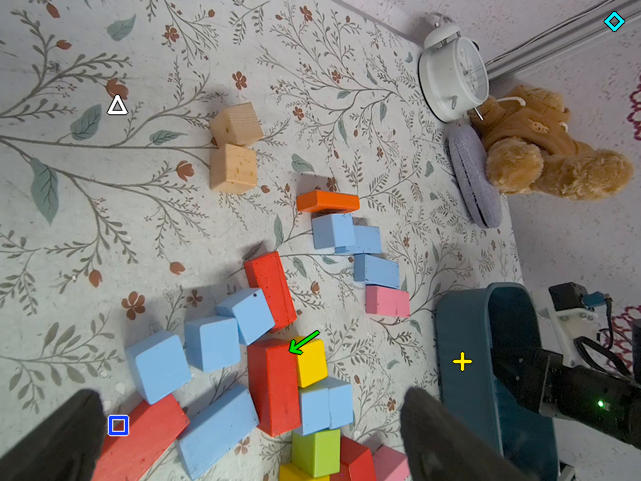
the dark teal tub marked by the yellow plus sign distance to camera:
0.435m
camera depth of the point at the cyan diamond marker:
0.627m
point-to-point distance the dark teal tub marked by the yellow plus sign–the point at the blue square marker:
0.385m
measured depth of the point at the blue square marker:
0.190m
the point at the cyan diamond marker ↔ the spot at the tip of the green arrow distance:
0.757m
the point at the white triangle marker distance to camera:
0.214m
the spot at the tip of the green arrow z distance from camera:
0.263m
